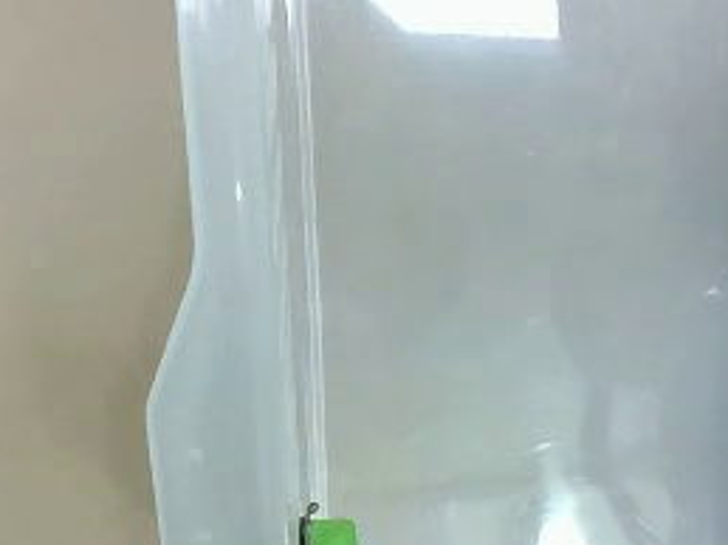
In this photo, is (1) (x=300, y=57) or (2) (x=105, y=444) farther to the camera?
(2) (x=105, y=444)

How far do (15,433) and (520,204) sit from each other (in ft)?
0.387

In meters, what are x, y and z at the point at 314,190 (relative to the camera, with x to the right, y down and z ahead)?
(-0.009, -0.015, 0.188)

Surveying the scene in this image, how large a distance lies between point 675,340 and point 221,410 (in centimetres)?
13.1

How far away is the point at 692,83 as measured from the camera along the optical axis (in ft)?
0.628

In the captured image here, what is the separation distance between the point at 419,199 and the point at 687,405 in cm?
7.6

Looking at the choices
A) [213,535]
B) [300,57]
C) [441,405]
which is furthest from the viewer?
[441,405]

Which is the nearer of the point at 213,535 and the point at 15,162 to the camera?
the point at 213,535

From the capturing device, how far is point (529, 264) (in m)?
0.201

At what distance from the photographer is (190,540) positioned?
106 millimetres

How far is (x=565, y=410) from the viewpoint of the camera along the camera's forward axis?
0.697 ft

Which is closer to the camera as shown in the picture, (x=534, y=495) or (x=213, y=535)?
(x=213, y=535)

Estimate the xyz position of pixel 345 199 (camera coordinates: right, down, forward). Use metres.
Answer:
(-0.003, -0.014, 0.190)

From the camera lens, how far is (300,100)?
0.184 meters

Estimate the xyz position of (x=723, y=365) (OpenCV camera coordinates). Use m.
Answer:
(0.078, 0.020, 0.211)

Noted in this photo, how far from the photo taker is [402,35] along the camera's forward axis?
184 millimetres

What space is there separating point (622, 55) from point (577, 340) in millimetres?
58

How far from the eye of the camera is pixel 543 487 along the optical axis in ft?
0.716

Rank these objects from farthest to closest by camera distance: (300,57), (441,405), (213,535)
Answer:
(441,405) → (300,57) → (213,535)

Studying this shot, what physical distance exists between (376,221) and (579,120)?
0.044m

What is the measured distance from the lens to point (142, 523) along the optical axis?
22.1cm

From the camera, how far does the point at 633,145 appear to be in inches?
7.66
